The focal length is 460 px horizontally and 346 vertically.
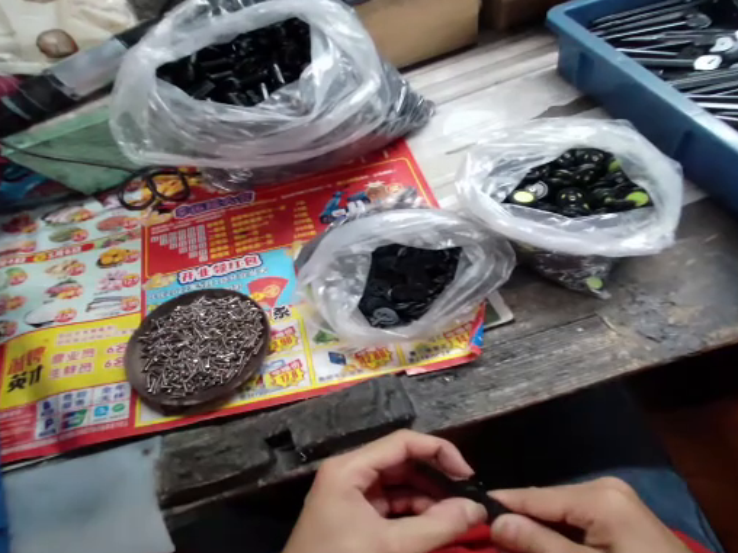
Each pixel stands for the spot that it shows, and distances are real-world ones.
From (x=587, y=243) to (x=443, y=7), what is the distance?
0.37 m

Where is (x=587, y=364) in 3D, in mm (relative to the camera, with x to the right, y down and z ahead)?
(151, 80, 315)

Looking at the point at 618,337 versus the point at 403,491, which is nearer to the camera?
the point at 403,491

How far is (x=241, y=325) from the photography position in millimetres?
371

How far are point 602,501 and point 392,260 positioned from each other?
9.08 inches

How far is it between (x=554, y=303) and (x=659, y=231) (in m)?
0.10

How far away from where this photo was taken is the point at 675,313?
0.32 metres

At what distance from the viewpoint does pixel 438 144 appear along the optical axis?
1.453 feet

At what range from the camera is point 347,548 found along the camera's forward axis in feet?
0.73

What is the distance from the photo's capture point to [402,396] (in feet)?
1.07

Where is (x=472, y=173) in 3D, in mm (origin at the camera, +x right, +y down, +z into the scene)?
(75, -99, 322)

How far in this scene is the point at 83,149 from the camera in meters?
0.44

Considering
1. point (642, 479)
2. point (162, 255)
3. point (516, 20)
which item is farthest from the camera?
point (516, 20)

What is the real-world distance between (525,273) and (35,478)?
42.3 cm

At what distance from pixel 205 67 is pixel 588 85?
347mm

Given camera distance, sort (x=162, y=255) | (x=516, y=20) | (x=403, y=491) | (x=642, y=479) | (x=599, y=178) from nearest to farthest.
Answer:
(x=403, y=491) < (x=599, y=178) < (x=642, y=479) < (x=162, y=255) < (x=516, y=20)

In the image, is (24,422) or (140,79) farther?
(24,422)

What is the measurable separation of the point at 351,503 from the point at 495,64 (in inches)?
21.33

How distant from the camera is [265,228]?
0.44 m

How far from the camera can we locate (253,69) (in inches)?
13.68

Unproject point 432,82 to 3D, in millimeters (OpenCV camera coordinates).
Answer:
(71, -288, 491)

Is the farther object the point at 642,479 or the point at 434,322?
the point at 642,479

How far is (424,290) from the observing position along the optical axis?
0.35 m
